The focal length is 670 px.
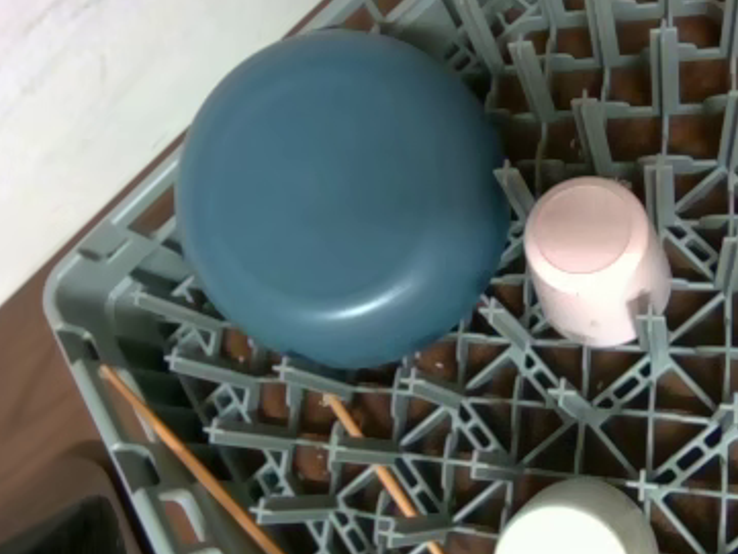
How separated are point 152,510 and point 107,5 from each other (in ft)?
1.104

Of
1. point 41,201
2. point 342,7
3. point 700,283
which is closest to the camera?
point 700,283

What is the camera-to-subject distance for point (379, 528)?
15.26 inches

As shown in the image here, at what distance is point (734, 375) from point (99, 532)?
1.111ft

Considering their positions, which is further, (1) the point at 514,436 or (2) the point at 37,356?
(2) the point at 37,356

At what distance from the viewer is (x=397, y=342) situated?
1.203ft

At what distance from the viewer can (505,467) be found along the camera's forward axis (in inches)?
14.27

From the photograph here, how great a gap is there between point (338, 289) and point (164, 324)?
200 mm

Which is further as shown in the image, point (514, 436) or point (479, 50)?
point (479, 50)

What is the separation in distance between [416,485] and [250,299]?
0.147 m

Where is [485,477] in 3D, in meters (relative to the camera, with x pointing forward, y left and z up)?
(0.365, -0.066, -0.113)

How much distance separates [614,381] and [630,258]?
10.5 cm

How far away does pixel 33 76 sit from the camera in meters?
0.489

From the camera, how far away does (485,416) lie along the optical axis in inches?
15.25

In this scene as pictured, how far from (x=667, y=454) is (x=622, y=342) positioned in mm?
65

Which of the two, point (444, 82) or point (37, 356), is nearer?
point (444, 82)

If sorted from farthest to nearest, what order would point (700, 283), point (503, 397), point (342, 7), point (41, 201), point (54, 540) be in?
point (41, 201) > point (342, 7) > point (503, 397) > point (700, 283) > point (54, 540)

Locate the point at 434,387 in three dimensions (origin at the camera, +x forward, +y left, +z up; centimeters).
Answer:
(36.8, -3.8, -6.2)

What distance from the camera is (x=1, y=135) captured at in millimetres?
507

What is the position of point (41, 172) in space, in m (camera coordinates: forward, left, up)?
(0.545, 0.251, 0.080)

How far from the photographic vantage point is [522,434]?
0.375 meters

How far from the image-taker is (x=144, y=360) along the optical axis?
470mm

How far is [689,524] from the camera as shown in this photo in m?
0.326
